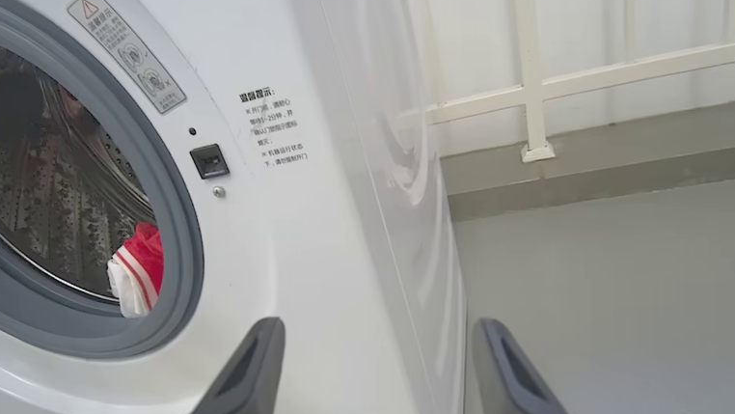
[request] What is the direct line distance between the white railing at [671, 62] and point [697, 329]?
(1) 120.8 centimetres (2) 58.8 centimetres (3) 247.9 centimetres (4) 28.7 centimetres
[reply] (2)
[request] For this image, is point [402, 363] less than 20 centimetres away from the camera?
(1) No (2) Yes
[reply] (1)
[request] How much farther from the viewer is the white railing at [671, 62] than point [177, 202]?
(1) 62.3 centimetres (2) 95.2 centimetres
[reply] (1)
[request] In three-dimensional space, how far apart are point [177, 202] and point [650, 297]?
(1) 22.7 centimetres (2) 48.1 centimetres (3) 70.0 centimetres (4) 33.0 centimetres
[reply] (3)
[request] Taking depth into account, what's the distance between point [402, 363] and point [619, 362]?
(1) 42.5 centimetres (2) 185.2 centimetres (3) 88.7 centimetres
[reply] (1)
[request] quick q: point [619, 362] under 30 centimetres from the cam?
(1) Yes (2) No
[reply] (2)
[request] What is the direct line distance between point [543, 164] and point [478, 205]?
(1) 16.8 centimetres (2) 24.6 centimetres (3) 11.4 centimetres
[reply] (1)
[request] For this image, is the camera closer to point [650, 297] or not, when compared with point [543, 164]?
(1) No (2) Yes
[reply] (2)
